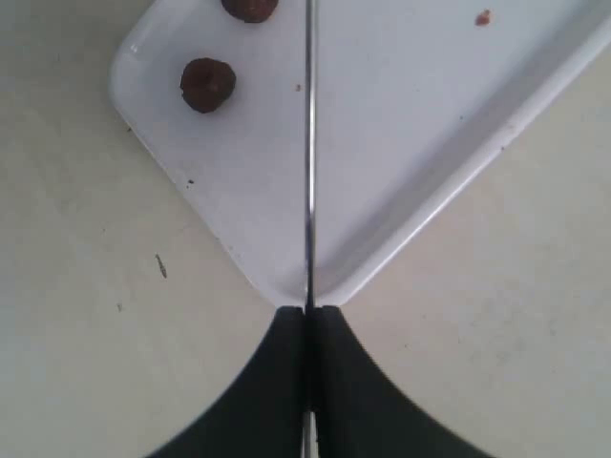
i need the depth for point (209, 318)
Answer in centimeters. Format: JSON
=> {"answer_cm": 22}
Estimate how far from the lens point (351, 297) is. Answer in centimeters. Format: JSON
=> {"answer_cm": 19}
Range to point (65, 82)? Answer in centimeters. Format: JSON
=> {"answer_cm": 30}
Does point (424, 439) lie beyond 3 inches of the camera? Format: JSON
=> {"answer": false}
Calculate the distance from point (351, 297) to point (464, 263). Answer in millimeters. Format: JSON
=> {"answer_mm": 47}
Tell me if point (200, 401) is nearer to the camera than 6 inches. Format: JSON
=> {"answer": false}
